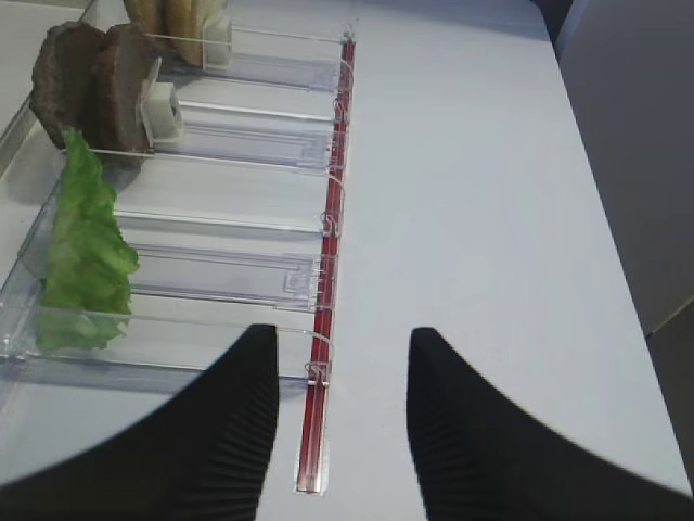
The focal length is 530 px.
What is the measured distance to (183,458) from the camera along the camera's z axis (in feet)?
0.216

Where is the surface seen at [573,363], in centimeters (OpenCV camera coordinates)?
(13.7, 7.3, 32.7)

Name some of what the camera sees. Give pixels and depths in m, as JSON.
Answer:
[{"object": "red strip", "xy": [324, 326], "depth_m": 0.321}]

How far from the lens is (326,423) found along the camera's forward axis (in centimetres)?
29.1

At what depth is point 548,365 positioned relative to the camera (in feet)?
1.064

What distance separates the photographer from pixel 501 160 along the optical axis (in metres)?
0.420

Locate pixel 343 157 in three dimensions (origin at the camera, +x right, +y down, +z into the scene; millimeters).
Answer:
(-5, -66, 403)

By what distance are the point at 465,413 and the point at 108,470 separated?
49mm

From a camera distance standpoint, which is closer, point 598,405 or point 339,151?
point 598,405

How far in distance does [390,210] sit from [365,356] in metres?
0.113

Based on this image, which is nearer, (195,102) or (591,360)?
(591,360)

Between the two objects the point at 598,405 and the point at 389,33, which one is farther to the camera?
the point at 389,33

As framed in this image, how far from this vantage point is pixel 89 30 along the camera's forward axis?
0.332 metres

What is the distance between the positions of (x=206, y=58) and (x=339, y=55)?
0.402 feet

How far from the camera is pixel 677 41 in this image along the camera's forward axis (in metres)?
0.569

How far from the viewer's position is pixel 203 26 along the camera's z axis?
420mm

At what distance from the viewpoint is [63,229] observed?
0.284 meters

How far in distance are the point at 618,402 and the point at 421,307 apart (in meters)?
0.127
